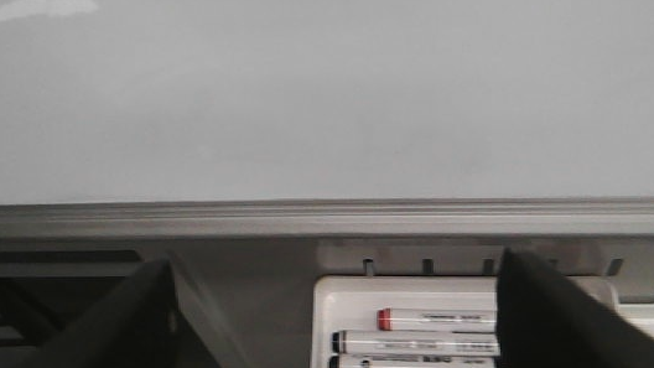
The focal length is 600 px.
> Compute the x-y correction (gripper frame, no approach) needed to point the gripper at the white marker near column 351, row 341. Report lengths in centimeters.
1.1 cm right, 19.9 cm down.
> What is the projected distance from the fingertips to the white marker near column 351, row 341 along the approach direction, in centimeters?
22.7 cm.
